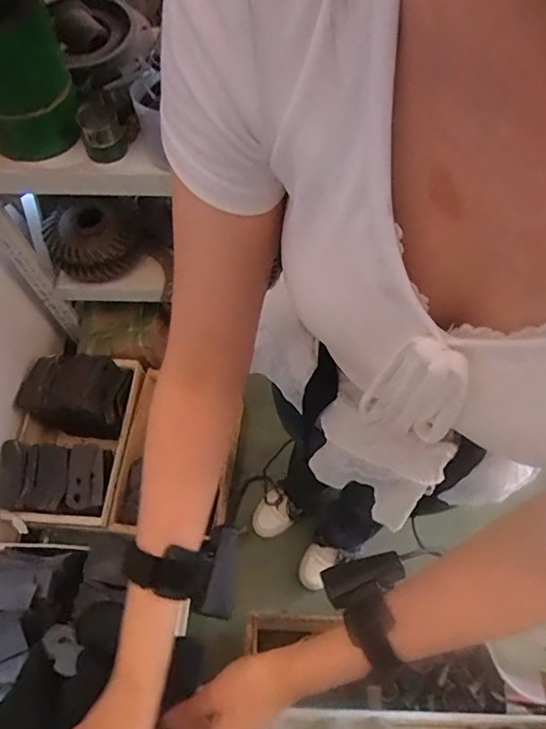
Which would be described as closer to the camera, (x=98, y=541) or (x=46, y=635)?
(x=46, y=635)

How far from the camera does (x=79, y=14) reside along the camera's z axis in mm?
869

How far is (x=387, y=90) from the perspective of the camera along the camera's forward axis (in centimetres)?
18.3

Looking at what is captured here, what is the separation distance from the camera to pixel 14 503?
1.039 metres

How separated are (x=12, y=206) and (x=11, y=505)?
0.613 metres

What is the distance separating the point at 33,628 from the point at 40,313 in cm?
67.5

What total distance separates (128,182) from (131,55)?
0.249 meters

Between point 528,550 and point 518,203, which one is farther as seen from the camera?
point 528,550

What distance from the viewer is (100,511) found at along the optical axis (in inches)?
43.11

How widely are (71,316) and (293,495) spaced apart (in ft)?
2.359

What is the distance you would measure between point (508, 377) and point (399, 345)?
0.170ft

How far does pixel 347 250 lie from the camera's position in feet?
0.763

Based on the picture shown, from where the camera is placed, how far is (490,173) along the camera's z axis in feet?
0.602

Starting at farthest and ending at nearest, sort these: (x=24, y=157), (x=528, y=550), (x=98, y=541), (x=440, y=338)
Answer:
1. (x=98, y=541)
2. (x=24, y=157)
3. (x=528, y=550)
4. (x=440, y=338)

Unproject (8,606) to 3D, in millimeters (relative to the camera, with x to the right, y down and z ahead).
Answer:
(-456, 417, 871)

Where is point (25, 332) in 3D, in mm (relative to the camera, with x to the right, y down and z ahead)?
(-564, -72, 1151)

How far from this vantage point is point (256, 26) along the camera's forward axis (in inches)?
7.54

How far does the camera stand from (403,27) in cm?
16.9

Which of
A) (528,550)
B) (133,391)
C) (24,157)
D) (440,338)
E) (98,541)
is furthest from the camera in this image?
(133,391)

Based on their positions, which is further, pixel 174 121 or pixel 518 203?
pixel 174 121

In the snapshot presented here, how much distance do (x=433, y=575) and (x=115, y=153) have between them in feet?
2.584

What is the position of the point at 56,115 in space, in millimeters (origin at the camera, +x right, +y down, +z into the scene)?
(-336, -386, 785)

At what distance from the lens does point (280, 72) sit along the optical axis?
19.7cm
